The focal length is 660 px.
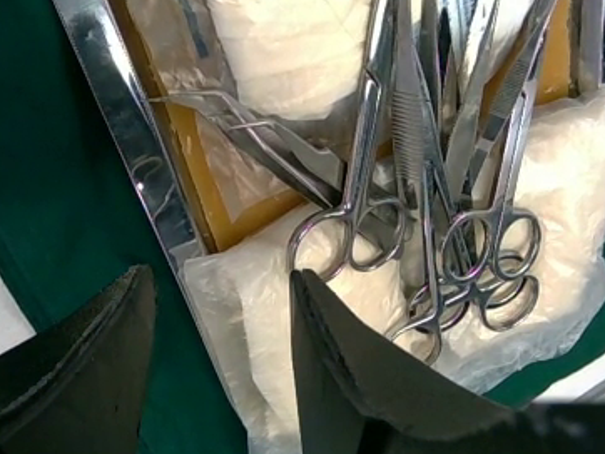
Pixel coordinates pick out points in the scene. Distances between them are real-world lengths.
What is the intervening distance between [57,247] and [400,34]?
0.381 feet

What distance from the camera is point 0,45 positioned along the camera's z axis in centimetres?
15.1

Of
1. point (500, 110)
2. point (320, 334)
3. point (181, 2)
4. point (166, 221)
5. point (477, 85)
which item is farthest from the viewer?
point (500, 110)

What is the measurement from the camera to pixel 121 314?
0.111 m

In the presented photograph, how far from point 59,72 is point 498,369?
23.4 centimetres

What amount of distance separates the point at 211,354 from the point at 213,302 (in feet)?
0.070

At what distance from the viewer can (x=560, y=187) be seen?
25.5 cm

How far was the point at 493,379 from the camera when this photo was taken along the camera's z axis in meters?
0.310

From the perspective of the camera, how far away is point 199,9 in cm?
15.7

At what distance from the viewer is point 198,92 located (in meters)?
0.172

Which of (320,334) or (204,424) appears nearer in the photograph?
(320,334)

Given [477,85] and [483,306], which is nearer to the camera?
[477,85]

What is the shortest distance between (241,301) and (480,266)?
0.098 metres

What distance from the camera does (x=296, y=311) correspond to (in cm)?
13.3

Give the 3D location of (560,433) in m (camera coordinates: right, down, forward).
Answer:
(0.013, 0.010, 0.034)

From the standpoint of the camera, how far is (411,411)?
2.92 inches

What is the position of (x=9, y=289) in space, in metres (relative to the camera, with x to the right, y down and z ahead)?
(-0.088, 0.019, 0.191)

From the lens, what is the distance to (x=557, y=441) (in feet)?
0.112

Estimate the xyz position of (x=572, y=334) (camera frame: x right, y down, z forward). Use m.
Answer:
(0.123, 0.049, 0.313)

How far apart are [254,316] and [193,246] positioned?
0.106 ft

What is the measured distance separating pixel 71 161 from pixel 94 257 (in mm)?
35

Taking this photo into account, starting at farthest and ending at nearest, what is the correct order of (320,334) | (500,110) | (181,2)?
(500,110) > (181,2) > (320,334)

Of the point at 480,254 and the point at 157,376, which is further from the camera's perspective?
the point at 480,254
